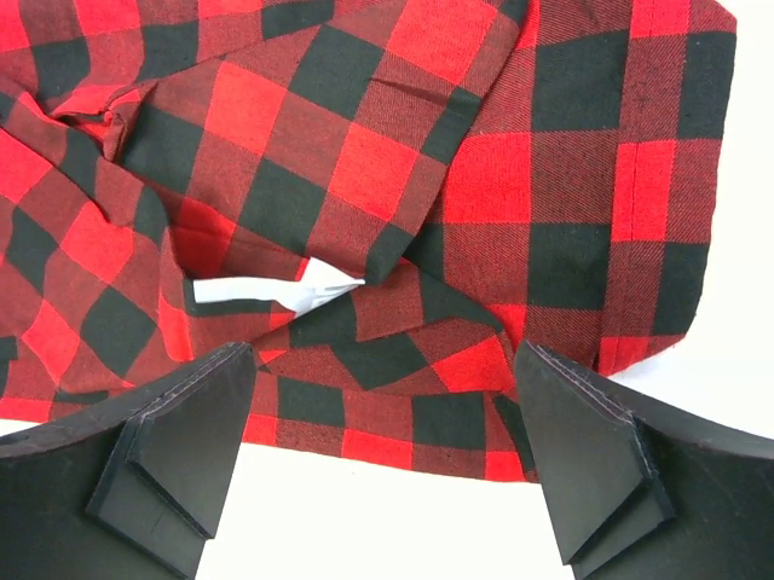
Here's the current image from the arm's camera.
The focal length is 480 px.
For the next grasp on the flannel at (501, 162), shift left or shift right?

Right

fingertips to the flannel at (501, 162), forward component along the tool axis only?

3.4 inches

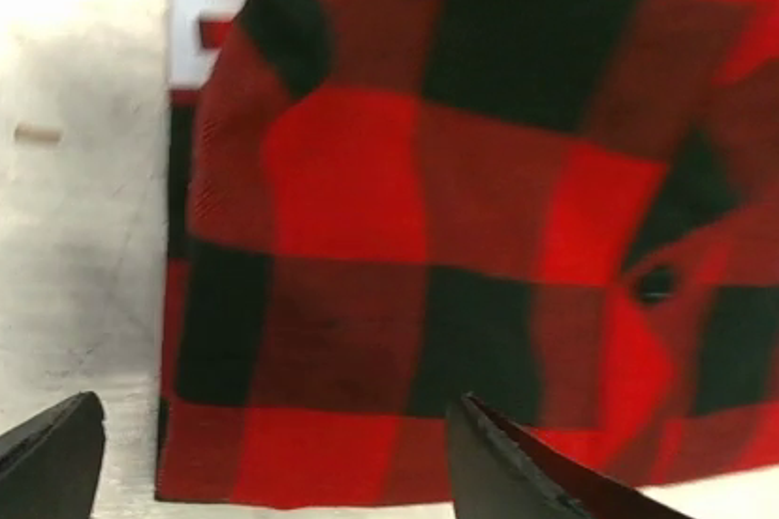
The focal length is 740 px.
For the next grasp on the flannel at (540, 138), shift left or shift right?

Right

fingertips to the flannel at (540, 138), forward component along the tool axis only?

2.8 inches

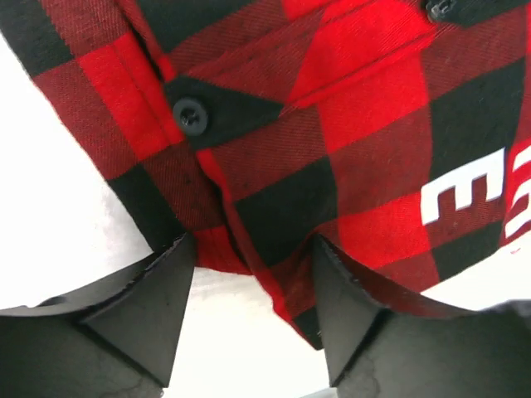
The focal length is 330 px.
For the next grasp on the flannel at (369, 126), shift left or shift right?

Right

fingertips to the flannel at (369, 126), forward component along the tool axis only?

1.0 inches

